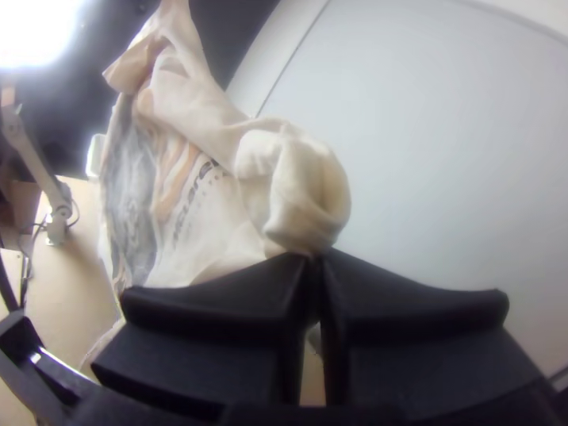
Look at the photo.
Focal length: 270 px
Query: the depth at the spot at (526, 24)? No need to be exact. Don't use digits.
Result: Seventeen inches
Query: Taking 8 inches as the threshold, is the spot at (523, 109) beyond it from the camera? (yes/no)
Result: Yes
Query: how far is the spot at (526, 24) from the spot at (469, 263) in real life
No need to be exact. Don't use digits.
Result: Thirty-one inches
